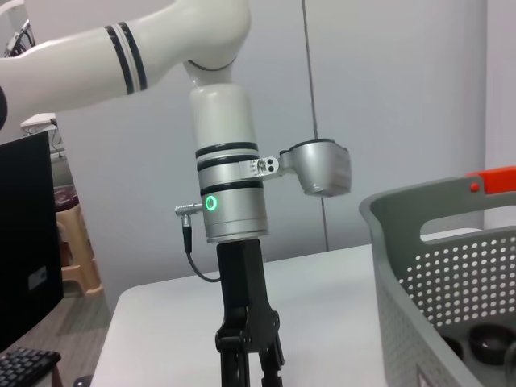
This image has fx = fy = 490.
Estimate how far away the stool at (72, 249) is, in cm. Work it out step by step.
Real size ≈ 50.9 cm
Opposite edges: (56, 189), (85, 294)
Size in pixels = √((85 - 56)² + (294 - 189)²) = 109 px
Distance = focal length · real size / size in pixels = 490 · 50.9 / 109 = 228.8 cm
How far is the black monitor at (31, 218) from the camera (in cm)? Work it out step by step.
Real size ≈ 35.8 cm
Opposite edges: (31, 135), (31, 328)
Size in pixels = 328 - 135 = 193 px
Distance = focal length · real size / size in pixels = 490 · 35.8 / 193 = 90.9 cm
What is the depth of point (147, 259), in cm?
82.4
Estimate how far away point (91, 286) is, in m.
2.321
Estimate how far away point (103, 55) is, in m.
0.372
